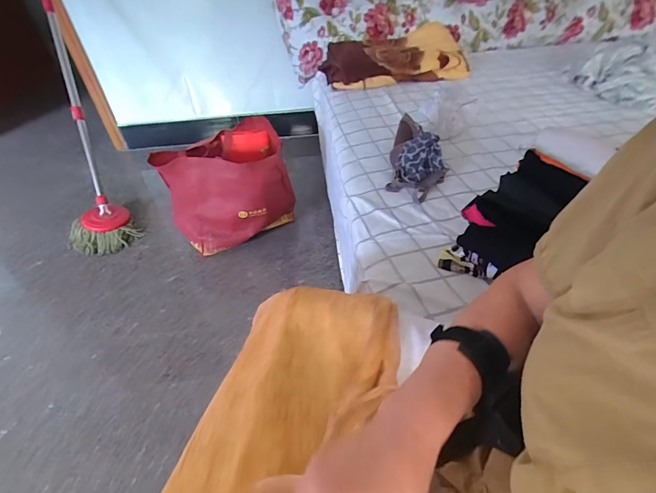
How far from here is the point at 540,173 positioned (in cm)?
58.9

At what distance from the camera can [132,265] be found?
4.195 ft

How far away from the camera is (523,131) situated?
3.343 ft

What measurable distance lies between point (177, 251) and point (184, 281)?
0.539 ft

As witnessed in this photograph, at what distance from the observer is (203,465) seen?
340 mm

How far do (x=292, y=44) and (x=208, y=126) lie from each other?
2.476 ft

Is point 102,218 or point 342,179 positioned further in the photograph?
point 102,218

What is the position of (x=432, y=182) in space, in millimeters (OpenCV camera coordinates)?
(227, -139, 776)

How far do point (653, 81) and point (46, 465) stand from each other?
6.169ft

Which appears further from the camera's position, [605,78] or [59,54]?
[59,54]

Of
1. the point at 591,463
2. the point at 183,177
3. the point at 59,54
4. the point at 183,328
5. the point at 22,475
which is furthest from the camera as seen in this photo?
the point at 59,54

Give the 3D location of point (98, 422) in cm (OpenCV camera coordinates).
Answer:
(-55.3, 42.2, 86.2)

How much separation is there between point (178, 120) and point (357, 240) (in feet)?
5.97

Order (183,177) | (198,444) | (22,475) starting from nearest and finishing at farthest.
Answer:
(198,444)
(22,475)
(183,177)

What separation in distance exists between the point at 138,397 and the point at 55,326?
1.443 feet

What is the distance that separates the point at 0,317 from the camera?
1.12 m

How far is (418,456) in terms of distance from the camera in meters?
0.24

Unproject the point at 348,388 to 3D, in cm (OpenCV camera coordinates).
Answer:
(2.2, 15.3, 38.6)

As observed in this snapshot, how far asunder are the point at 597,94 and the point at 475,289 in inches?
39.69

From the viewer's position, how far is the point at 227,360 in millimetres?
956

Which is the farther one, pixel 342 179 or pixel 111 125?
pixel 111 125

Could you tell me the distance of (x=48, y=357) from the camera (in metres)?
1.01

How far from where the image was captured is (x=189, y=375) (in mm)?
928
